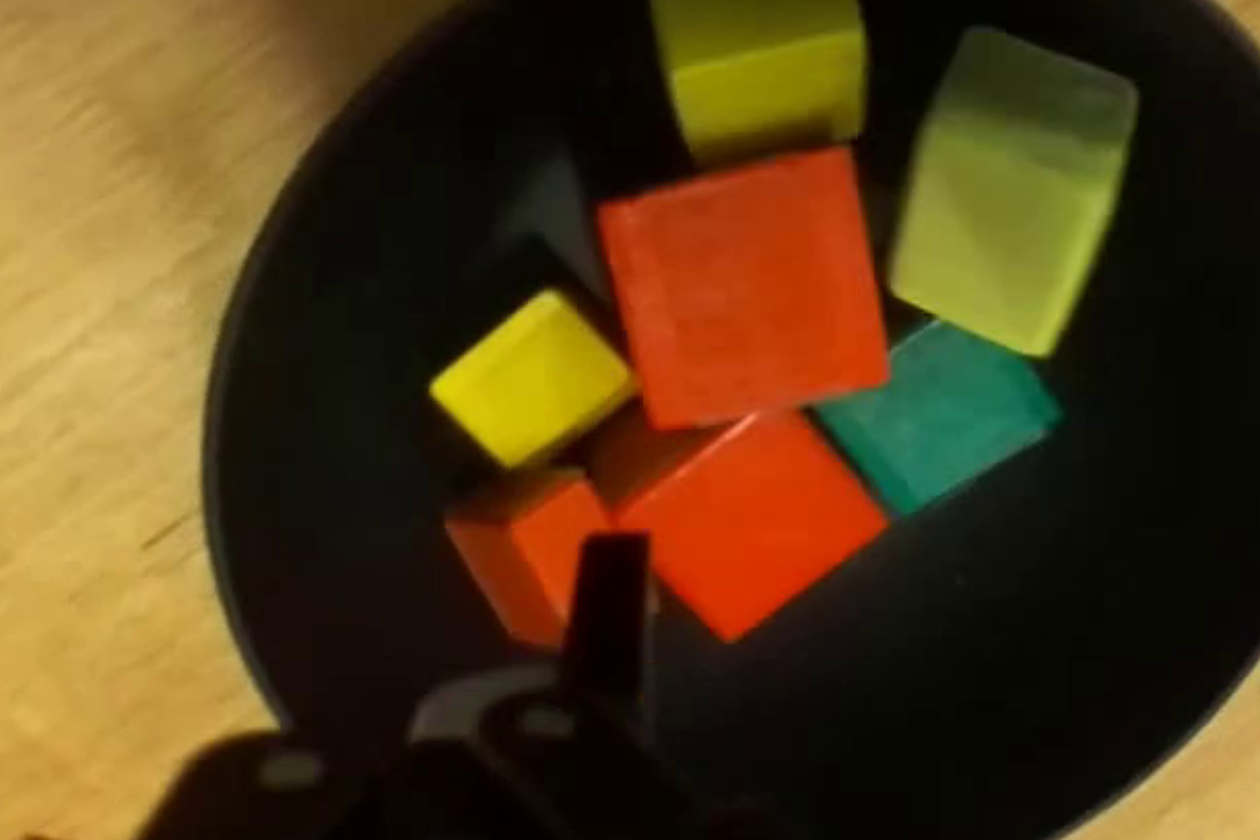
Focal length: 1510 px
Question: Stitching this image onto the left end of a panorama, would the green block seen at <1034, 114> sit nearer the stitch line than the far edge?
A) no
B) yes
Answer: B

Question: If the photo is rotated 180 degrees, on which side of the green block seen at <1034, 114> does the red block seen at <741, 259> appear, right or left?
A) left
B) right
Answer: B

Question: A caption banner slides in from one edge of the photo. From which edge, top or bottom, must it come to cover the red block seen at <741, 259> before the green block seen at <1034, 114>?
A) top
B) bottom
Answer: B

